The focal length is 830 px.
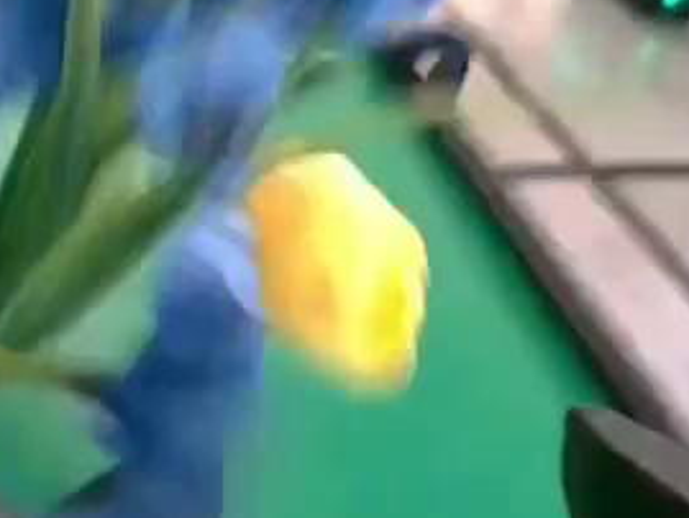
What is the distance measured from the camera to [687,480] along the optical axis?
0.270 feet

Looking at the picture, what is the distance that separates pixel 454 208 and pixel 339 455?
0.223 metres

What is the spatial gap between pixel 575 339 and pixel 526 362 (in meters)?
0.039

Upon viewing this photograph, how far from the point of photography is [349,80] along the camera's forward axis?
65.1cm

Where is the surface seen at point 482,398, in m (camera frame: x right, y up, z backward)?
(0.069, -0.071, -0.424)

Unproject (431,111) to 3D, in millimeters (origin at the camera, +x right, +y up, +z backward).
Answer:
(63, 108, -632)

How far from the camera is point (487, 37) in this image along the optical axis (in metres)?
2.878

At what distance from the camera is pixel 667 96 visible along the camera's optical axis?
2.827 metres

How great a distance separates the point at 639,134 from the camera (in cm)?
257.4

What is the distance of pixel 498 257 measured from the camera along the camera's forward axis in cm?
51.9

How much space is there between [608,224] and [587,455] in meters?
2.158

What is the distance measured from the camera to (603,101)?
8.851 feet

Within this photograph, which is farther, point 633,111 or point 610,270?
point 633,111

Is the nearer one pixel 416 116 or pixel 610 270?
pixel 416 116

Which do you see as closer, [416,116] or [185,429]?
[185,429]

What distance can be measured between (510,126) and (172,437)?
2428 mm

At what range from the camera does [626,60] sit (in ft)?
9.793
